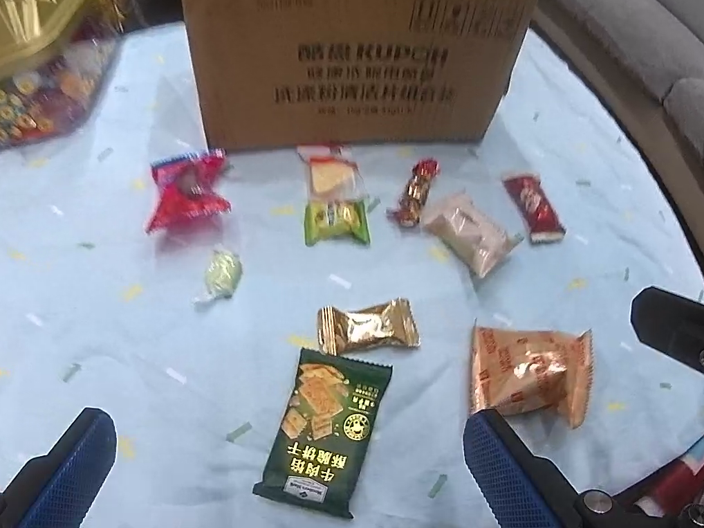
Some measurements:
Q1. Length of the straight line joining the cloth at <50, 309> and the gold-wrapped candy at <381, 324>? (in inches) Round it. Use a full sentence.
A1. The actual distance between the cloth at <50, 309> and the gold-wrapped candy at <381, 324> is close to 9 inches.

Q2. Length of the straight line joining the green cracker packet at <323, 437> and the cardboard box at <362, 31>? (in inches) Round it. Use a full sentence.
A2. The actual distance between the green cracker packet at <323, 437> and the cardboard box at <362, 31> is close to 9 inches.

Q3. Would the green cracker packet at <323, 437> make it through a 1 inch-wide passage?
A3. Nope.

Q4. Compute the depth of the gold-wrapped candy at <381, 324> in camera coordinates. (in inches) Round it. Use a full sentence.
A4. The range from the camera to the gold-wrapped candy at <381, 324> is 10 inches.

